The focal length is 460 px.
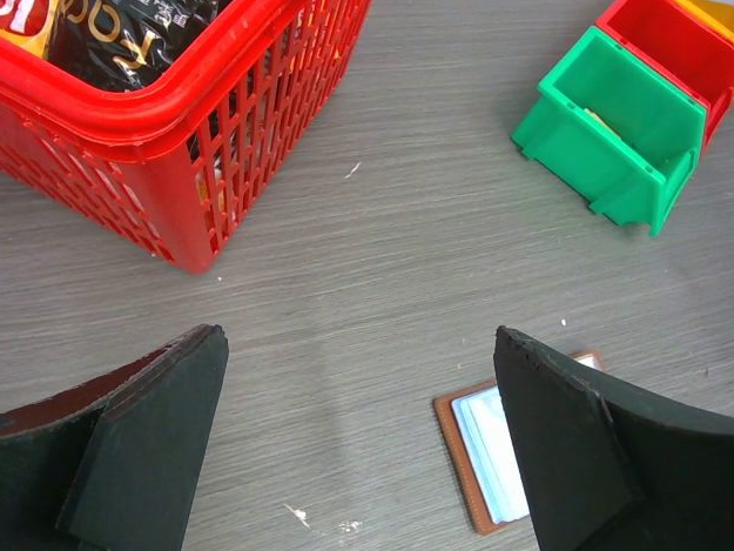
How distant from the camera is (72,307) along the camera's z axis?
339mm

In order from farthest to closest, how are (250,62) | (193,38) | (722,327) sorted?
1. (722,327)
2. (193,38)
3. (250,62)

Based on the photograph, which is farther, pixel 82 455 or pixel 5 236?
pixel 5 236

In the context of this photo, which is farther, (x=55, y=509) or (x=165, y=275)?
(x=165, y=275)

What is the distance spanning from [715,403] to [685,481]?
0.465 metres

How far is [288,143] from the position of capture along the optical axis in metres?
0.372

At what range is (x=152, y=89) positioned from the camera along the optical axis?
14.2 cm

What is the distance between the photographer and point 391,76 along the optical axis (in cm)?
48.0

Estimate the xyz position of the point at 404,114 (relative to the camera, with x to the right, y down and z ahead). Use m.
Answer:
(0.038, -0.162, 0.466)

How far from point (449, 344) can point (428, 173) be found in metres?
0.168

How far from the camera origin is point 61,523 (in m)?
0.068

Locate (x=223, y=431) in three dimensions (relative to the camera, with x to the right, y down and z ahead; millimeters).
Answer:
(-103, 112, 330)

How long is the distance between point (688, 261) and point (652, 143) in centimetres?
13.2

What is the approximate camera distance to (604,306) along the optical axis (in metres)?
0.433

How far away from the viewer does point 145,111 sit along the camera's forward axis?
14.1cm

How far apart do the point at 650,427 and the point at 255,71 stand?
212mm

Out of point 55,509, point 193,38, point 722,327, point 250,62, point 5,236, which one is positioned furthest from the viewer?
point 722,327

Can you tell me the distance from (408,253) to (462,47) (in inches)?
10.58

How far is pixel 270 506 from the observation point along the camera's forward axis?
31.9cm

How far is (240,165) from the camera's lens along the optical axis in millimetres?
277

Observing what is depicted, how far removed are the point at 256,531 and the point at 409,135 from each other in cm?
36.6

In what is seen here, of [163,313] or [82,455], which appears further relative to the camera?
[163,313]

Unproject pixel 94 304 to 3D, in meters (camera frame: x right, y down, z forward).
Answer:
(-0.204, 0.022, 0.343)
